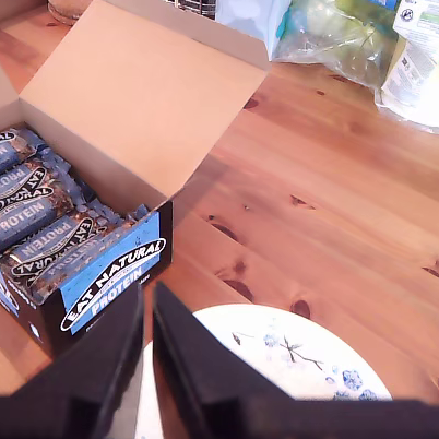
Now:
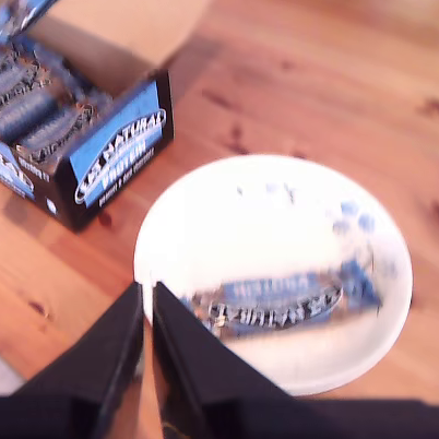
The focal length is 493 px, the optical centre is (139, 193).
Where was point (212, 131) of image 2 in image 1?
[213, 261]
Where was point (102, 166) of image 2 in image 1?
[93, 295]
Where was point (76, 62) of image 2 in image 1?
[83, 172]
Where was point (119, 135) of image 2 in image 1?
[115, 265]
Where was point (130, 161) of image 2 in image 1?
[124, 287]
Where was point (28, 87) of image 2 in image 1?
[30, 195]
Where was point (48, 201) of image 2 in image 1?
[32, 326]
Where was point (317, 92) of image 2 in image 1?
[324, 233]
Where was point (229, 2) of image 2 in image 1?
[242, 124]
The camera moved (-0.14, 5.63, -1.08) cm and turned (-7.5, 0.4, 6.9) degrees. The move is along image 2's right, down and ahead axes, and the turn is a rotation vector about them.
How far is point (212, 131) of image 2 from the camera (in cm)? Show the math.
In image 1: (213, 261)
Lens distortion: small
With the camera's turn undone = (213, 261) rotated by (7.5, -0.4, -6.9) degrees = (213, 187)
Shift in y = 187 - 131 = 56 px
Pixels from centre = 187 - 193 = -6 px
Depth = (focal length * move down - pixels from centre * move ahead) / shift = (493 * 5.63 - (-6) * (-1.08)) / 56 = (2775.59 - 6.48) / 56 = 2769.11 / 56 = 49.4 cm
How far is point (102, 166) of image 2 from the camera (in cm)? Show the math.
In image 1: (93, 295)
Lens distortion: small
With the camera's turn undone = (93, 295) rotated by (7.5, -0.4, -6.9) degrees = (99, 234)
Shift in y = 234 - 166 = 68 px
Pixels from centre = 234 - 193 = 41 px
Depth = (focal length * move down - pixels from centre * move ahead) / shift = (493 * 5.63 - 41 * (-1.08)) / 68 = (2775.59 - (-44.28)) / 68 = 2819.87 / 68 = 41.5 cm
